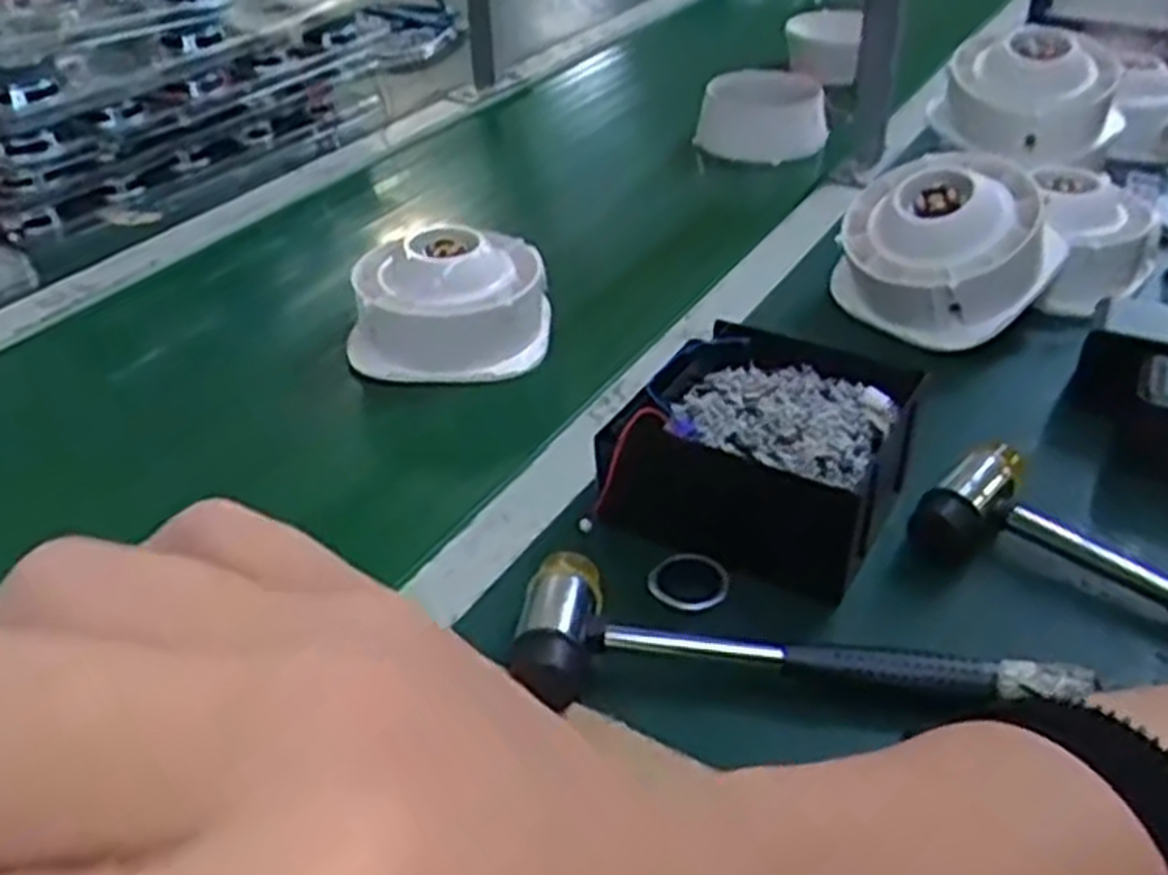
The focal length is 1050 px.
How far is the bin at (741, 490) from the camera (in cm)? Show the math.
Endpoints: (617, 413), (892, 509)
Real size ≈ 15.9 cm
Size in pixels = √((892 - 617)² + (509 - 413)²) = 291 px
Distance from the camera = focal length · real size / size in pixels = 1050 · 15.9 / 291 = 57.4 cm
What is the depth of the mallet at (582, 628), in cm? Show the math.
Endpoints: (536, 572), (1089, 695)
Real size ≈ 26.0 cm
Size in pixels = √((1089 - 536)² + (695 - 572)²) = 567 px
Distance from the camera = focal length · real size / size in pixels = 1050 · 26.0 / 567 = 48.1 cm
